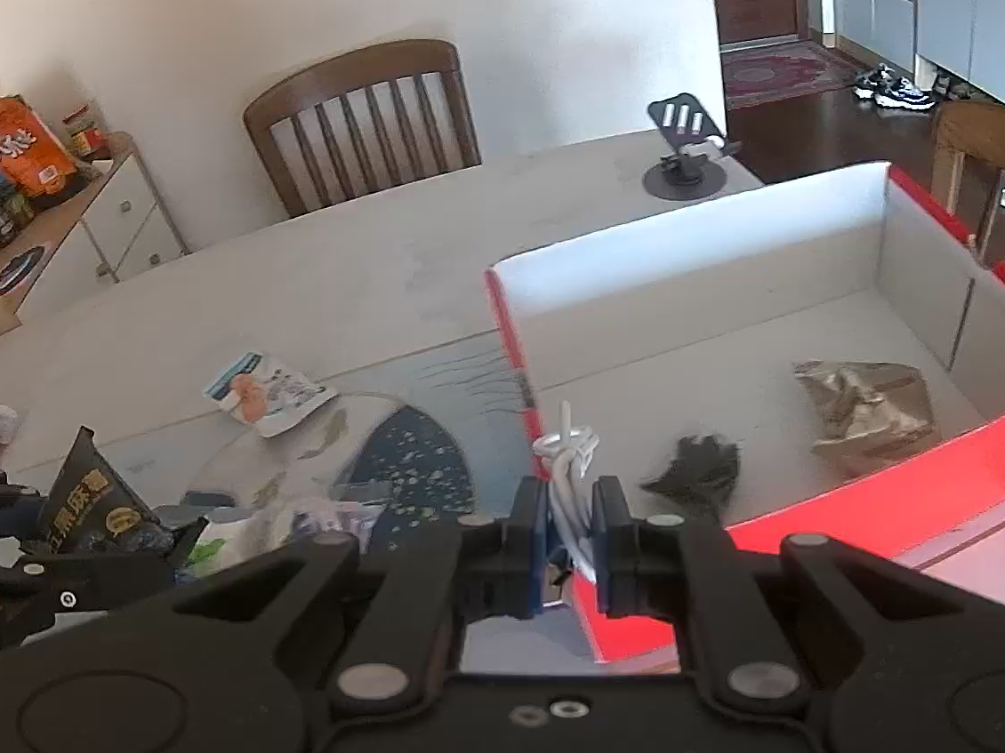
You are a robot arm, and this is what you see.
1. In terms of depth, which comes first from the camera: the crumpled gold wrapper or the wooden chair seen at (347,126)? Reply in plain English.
The crumpled gold wrapper is the nearer one.
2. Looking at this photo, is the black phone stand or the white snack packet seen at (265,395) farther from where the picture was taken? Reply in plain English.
The black phone stand is the more distant one.
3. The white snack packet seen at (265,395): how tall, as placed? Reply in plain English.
Its top is 19 mm up.
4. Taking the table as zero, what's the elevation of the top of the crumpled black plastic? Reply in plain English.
It reaches 27 mm.
